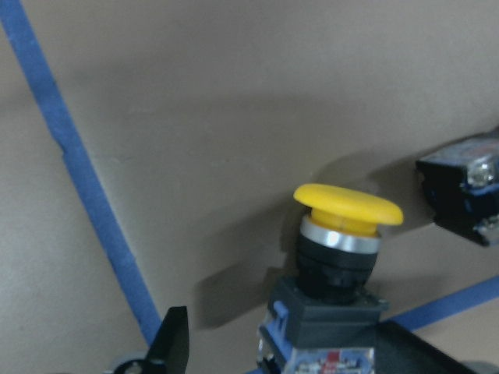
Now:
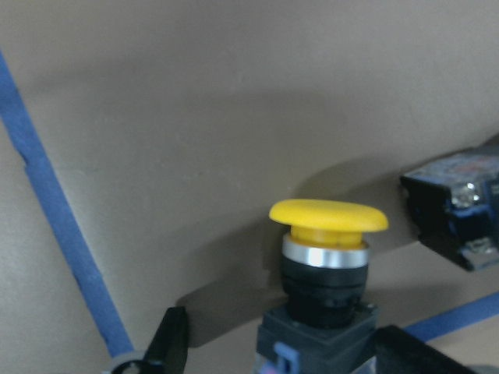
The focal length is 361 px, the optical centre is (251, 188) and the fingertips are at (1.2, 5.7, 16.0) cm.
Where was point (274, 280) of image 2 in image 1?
[290, 256]
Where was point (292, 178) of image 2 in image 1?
[313, 164]
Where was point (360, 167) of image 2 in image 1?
[378, 152]
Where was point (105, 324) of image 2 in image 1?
[138, 305]
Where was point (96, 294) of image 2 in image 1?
[129, 276]
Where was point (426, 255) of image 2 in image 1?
[440, 236]
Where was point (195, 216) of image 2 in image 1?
[223, 200]
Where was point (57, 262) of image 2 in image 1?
[93, 246]
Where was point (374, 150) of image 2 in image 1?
[391, 137]
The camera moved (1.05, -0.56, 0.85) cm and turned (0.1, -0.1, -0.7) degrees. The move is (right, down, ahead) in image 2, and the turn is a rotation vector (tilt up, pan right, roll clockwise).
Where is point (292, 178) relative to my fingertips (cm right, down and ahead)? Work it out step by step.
In image 1: (313, 164)
Lens distortion: small
Corrected for the turn = (313, 164) rotated by (-0.1, 0.1, 0.7) degrees = (314, 165)
Shift in x = 314 - 292 = 22 px
Pixels from centre = 314 - 251 = 63 px
Depth = (focal length * move right - pixels from centre * move ahead) / shift = (361 * 1.05 - 63 * 0.85) / 22 = (379.05 - 53.55) / 22 = 325.5 / 22 = 14.8 cm
Right of the camera = (x - centre x) * depth / focal length = (292 - 251) * 14.8 / 361 = 1.7 cm
Down from the camera = (y - centre y) * depth / focal length = (178 - 188) * 14.8 / 361 = -0.4 cm
Offset = (right, down, depth) - fingertips = (1.7, -0.4, 14.8) - (1.2, 5.7, 16.0) = (0.5, -6.1, -1.2) cm
Between the fingers? no
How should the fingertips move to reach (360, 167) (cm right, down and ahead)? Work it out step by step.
In image 1: (378, 152)
Lens distortion: small
Corrected for the turn = (378, 152) rotated by (-0.1, 0.1, 0.7) degrees = (379, 154)
Shift in x = 379 - 360 = 19 px
Pixels from centre = 379 - 251 = 128 px
Depth = (focal length * move right - pixels from centre * move ahead) / shift = (361 * 1.05 - 128 * 0.85) / 19 = (379.05 - 108.8) / 19 = 270.25 / 19 = 14.2 cm
Right of the camera = (x - centre x) * depth / focal length = (360 - 251) * 14.2 / 361 = 4.3 cm
Down from the camera = (y - centre y) * depth / focal length = (167 - 188) * 14.2 / 361 = -0.8 cm
Offset = (right, down, depth) - fingertips = (4.3, -0.8, 14.2) - (1.2, 5.7, 16.0) = (3.1, -6.5, -1.8) cm
Between the fingers? no
